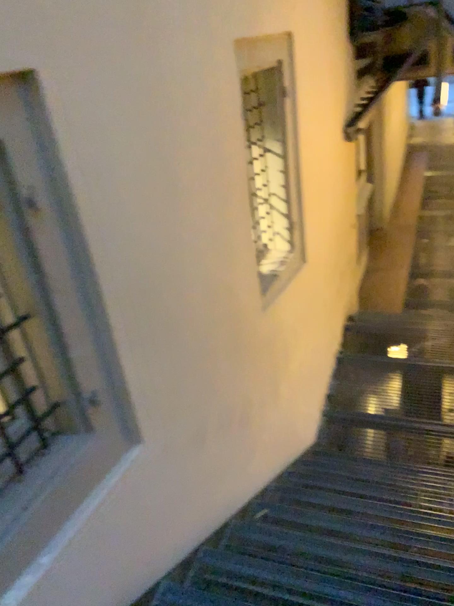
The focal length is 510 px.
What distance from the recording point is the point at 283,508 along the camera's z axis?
2836 mm

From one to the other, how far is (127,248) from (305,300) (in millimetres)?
2528

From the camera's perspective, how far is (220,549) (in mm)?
2254

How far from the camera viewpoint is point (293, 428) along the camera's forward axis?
390 cm

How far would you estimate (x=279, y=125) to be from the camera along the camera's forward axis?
3.64 metres

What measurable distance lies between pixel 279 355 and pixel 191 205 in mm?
1619

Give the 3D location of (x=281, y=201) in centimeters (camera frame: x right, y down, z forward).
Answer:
(41, -70, 376)

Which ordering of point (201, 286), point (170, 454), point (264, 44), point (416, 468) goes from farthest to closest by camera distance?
1. point (416, 468)
2. point (264, 44)
3. point (201, 286)
4. point (170, 454)

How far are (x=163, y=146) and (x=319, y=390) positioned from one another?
324 cm

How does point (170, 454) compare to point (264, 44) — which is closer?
point (170, 454)

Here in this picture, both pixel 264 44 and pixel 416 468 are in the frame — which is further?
pixel 416 468

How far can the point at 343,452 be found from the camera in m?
3.93

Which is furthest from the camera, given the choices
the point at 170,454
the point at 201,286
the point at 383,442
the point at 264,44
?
the point at 383,442

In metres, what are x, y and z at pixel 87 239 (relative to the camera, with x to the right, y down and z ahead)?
(-0.44, -0.18, 1.60)

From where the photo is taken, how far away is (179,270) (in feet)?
6.97

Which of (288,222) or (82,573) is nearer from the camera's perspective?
(82,573)

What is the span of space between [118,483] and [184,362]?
1.99ft

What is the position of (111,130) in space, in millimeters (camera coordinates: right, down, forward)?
(-370, -535, 1634)

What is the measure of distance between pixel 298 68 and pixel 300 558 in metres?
3.04

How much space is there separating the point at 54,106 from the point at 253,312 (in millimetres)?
1806

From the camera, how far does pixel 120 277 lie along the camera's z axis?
174 cm

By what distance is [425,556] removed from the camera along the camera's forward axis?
2.24m

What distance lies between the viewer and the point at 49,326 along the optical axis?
1.59m
